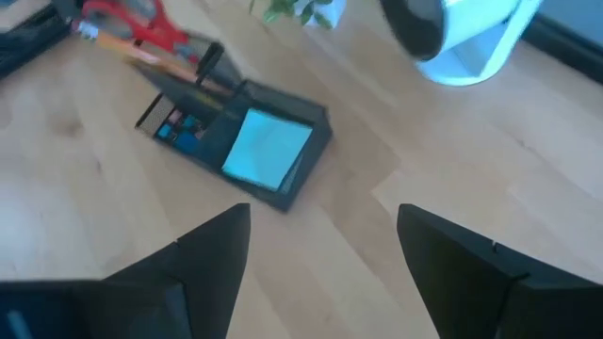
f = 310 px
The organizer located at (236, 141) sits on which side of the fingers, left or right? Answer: Left, as far as I can tell.
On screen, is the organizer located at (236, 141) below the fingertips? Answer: No.
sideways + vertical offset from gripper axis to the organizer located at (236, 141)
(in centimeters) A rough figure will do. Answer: You'd move 8 centimeters left and 4 centimeters down.
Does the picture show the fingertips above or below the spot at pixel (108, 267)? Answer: In the picture, the fingertips are above the spot at pixel (108, 267).
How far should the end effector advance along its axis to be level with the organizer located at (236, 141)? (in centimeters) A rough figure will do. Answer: 24 centimeters.
